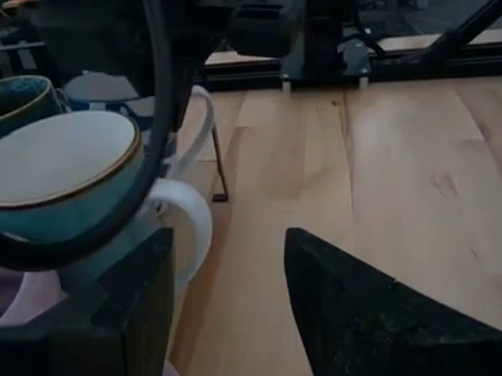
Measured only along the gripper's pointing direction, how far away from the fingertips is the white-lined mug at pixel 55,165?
Around 10.0cm to go.

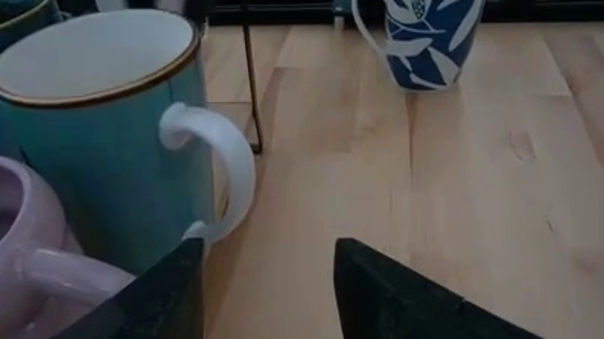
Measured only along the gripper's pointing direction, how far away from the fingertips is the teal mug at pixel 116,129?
Around 8.6cm to go.

